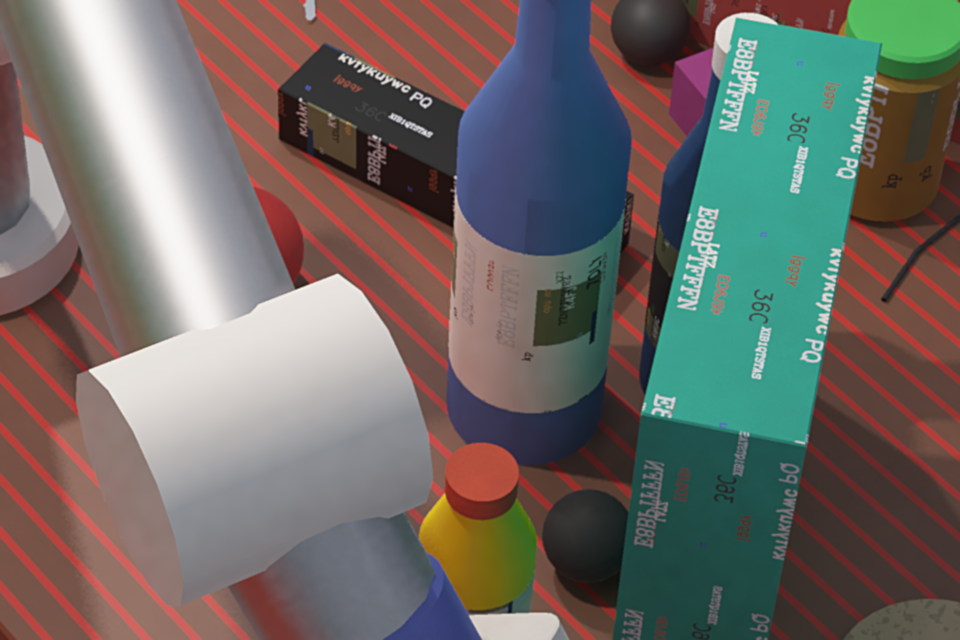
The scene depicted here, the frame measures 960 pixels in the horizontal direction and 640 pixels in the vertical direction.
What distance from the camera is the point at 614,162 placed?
1.25 m

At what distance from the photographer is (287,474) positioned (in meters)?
0.89

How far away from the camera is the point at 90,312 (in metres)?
1.44

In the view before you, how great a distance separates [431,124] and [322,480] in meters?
0.60

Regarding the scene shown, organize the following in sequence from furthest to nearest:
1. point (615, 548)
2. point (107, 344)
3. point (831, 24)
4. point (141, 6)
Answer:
1. point (831, 24)
2. point (107, 344)
3. point (615, 548)
4. point (141, 6)

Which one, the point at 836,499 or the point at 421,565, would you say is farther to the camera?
the point at 836,499

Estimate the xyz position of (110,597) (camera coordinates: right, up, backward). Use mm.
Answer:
(-169, -127, -1326)

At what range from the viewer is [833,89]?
1168 mm

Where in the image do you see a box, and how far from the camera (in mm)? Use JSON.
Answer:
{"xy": [744, 337], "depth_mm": 1081}

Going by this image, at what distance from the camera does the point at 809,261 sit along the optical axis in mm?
1107

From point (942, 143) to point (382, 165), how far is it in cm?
28.3

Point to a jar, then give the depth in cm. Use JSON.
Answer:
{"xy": [906, 103], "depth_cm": 142.2}

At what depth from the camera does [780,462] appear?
1059mm

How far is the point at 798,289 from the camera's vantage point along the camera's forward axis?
109.8cm

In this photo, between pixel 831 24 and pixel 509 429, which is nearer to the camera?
pixel 509 429

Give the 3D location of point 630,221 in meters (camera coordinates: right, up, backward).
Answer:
(0.076, 0.050, -1.464)

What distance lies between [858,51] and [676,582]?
0.23 meters

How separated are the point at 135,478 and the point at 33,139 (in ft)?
1.97

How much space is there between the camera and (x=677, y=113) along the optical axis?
1.53 meters
